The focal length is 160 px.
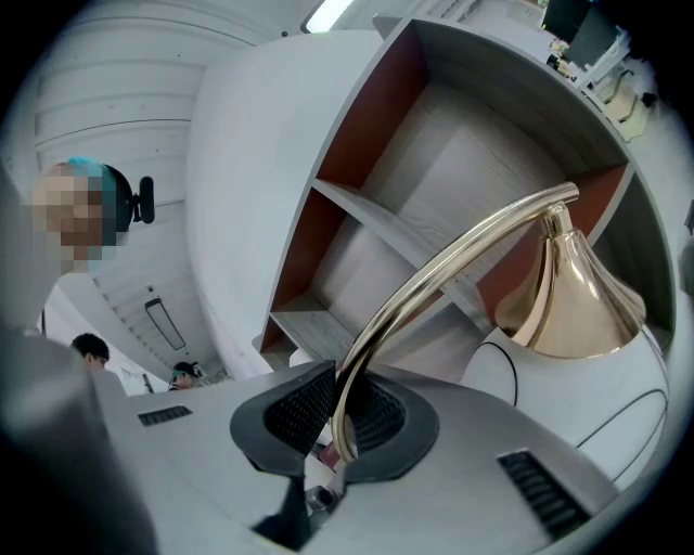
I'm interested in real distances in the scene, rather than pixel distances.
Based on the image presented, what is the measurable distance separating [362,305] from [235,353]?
1.849 m

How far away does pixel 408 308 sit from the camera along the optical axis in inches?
2.91

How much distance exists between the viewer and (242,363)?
1.519 metres

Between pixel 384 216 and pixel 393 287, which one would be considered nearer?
pixel 384 216

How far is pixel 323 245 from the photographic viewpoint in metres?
0.363

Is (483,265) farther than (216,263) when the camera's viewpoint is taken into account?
No

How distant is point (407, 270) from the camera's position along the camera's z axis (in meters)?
0.310

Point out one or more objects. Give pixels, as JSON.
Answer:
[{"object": "gold shade", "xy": [565, 299]}]

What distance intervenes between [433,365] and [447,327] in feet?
0.388

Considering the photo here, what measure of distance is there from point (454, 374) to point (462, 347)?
88 mm

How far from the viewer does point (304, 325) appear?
397 millimetres

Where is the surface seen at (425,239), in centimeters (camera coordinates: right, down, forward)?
(13.9, -6.7, 26.5)

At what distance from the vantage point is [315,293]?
0.470 metres

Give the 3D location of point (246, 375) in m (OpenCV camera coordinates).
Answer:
(-1.251, 1.238, 1.699)

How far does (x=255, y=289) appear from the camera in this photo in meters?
0.677

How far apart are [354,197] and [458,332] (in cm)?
31.6

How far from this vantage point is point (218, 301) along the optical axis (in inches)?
45.65

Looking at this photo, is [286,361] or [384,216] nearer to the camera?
[384,216]
